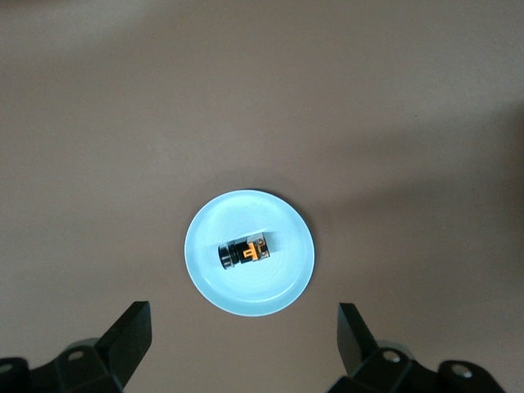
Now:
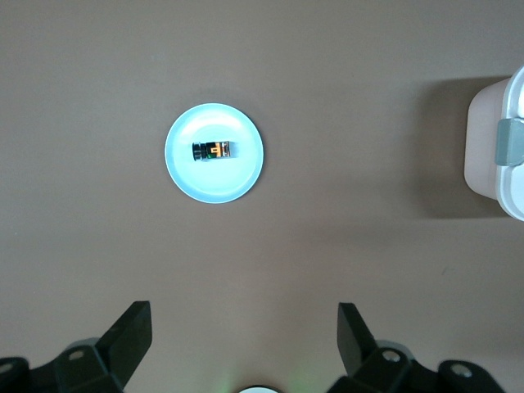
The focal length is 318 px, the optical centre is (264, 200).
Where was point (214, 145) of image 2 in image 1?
[247, 246]
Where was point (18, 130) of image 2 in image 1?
[12, 260]
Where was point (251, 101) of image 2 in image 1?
[284, 176]
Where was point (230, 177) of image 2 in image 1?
[274, 277]
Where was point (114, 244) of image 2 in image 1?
[145, 376]
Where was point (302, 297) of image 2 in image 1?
out of view
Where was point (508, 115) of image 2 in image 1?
out of view
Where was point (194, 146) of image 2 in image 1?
[221, 250]
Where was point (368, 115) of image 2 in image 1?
[449, 165]
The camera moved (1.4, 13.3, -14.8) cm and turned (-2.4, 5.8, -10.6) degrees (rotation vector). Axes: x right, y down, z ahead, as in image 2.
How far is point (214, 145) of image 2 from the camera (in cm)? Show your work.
Match in image 1: (247, 246)
Lens distortion: small
Corrected for the turn = (247, 246) rotated by (2.4, -5.8, 10.6) degrees = (208, 226)
Parallax in y = 226 - 145 = 81 px
Pixels from centre = 226 - 200 = 26 px
Depth = (focal length · move down - pixels from centre · move ahead) / parallax = (318 · 13.3 - 26 · (-14.8)) / 81 = (4229.4 - (-384.8)) / 81 = 4614.2 / 81 = 57.0 cm
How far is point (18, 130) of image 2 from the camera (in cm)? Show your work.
Match in image 1: (12, 260)
Lens distortion: small
Corrected for the turn = (12, 260) rotated by (2.4, -5.8, 10.6) degrees = (-50, 197)
Parallax in x = -50 - 18 = -68 px
Pixels from centre = -50 - 264 = -314 px
Depth = (focal length · move right - pixels from centre · move ahead) / parallax = (318 · 1.4 - (-314) · (-14.8)) / (-68) = (445.2 - 4647.2) / (-68) = -4202 / (-68) = 61.8 cm
